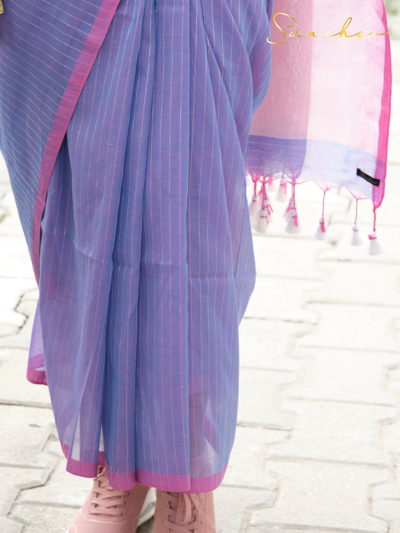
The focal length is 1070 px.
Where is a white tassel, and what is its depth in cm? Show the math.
Position in the image: (255, 209)
Opposite edges: (252, 227), (256, 194)
Apparent size = √((256 - 252)² + (227 - 194)²) = 33 px
Physical size ≈ 6.0 cm
Depth = focal length × physical size / apparent size = 1070 × 6.0 / 33 = 194.5 cm
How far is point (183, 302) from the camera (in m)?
1.501
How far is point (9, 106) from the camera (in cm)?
159.4
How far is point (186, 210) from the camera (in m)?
1.495
